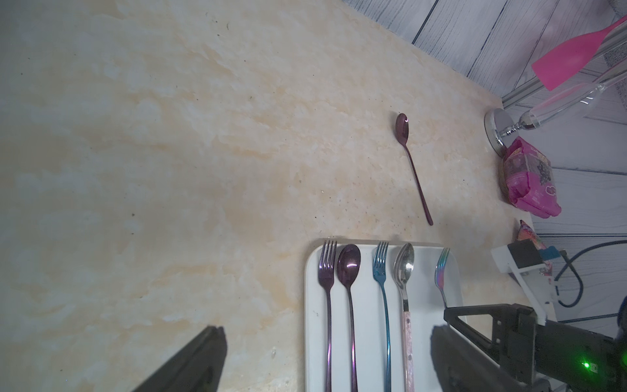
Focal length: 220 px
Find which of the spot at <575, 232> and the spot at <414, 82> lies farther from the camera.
the spot at <575, 232>
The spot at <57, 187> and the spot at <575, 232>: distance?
104.9 cm
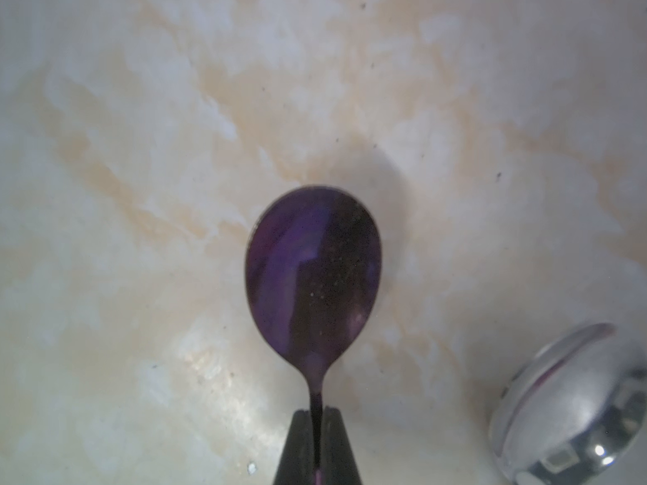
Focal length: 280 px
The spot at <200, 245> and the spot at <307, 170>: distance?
4.5 cm
